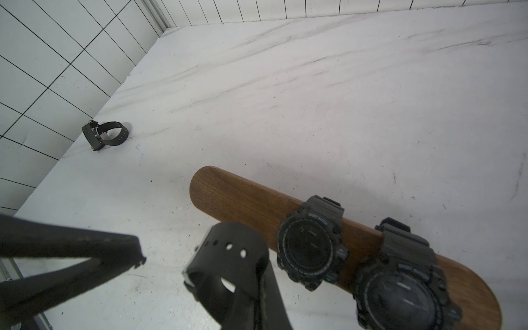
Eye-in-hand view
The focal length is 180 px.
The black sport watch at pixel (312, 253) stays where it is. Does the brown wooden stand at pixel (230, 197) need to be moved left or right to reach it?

Right

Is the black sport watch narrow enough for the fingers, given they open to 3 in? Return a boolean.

True

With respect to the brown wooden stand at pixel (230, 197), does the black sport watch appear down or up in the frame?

Down

